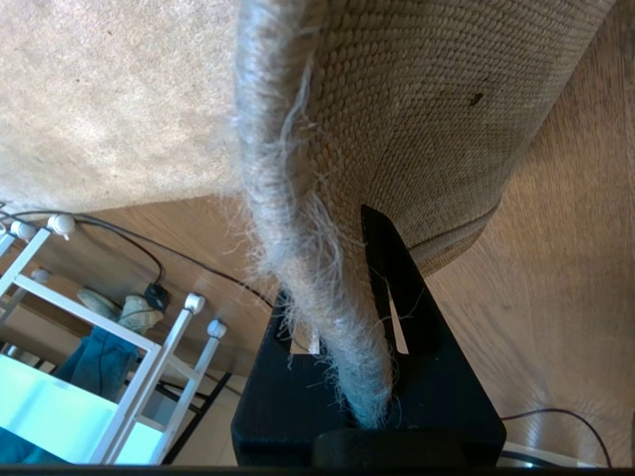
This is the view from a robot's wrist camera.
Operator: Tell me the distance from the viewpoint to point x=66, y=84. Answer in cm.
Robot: 48.2 cm
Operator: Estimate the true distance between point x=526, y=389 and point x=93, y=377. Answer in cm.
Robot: 105.3 cm
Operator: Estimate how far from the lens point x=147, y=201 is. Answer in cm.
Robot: 66.6 cm
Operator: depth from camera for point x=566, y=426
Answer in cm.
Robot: 86.6 cm
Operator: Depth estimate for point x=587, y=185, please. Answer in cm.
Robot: 37.4 cm
